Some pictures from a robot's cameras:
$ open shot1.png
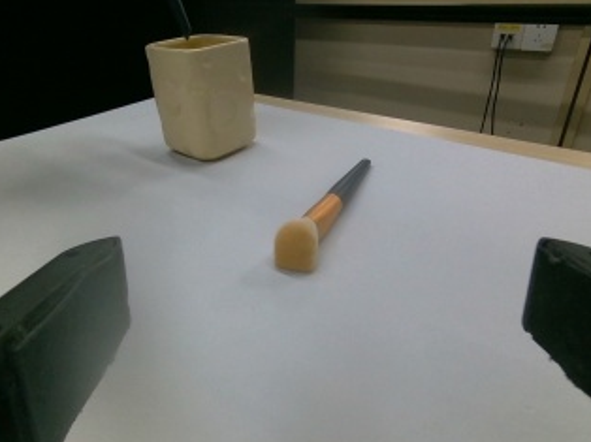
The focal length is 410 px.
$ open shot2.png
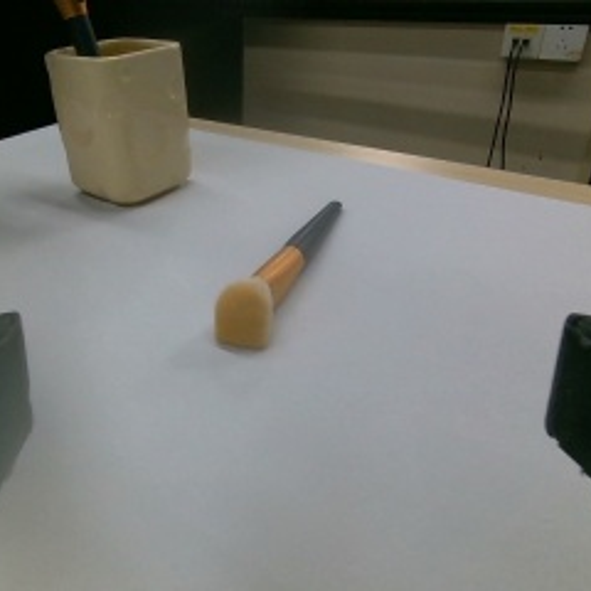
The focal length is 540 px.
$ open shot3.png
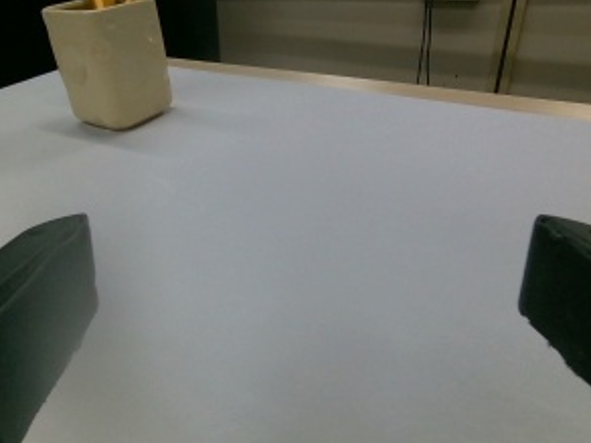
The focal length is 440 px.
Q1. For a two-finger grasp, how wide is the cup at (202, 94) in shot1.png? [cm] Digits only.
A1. 9.8

